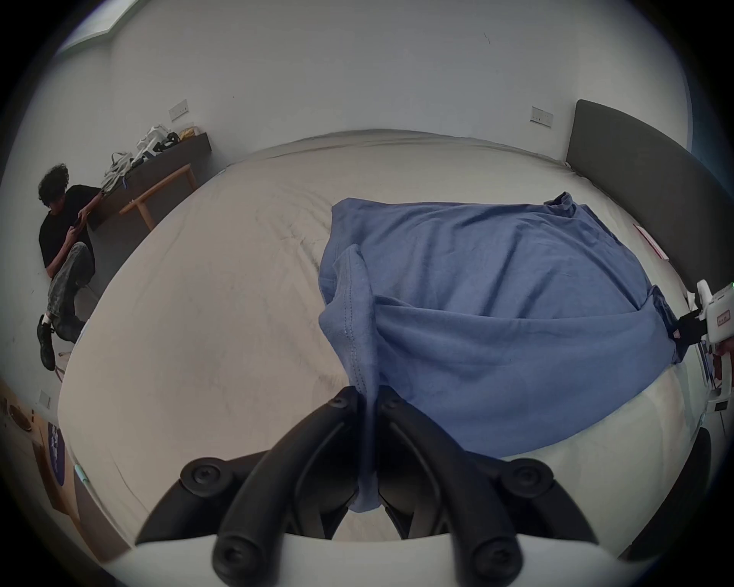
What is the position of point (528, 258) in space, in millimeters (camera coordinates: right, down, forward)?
(224, -51, 247)

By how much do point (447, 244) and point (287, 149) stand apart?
962mm

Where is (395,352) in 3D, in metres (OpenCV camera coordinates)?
(0.023, 0.048, 0.174)

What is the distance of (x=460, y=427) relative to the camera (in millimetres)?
135

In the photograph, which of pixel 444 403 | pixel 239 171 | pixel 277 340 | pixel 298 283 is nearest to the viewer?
pixel 444 403

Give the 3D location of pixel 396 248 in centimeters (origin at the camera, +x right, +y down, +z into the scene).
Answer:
(3.6, -5.8, 27.1)

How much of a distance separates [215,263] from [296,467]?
1.136 feet

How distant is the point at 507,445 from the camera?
11.9cm

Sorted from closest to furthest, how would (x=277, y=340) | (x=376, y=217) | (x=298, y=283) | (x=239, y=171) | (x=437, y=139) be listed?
(x=277, y=340), (x=298, y=283), (x=376, y=217), (x=239, y=171), (x=437, y=139)

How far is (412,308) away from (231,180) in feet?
2.652

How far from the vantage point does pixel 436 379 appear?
0.161m

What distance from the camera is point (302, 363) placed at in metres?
0.184

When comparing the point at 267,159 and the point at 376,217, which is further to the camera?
the point at 267,159

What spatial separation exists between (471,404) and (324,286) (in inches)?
7.32

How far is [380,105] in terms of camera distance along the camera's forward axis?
2.747 feet

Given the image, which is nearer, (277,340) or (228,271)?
(277,340)

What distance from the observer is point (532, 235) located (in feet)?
0.918

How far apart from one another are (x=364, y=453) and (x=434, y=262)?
0.216 metres

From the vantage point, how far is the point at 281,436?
0.466 ft

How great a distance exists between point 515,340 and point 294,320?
219 mm

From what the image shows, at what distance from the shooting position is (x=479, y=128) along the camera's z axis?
866 mm

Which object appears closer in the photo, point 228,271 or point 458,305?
point 458,305

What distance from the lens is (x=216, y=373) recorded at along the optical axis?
17.7 centimetres
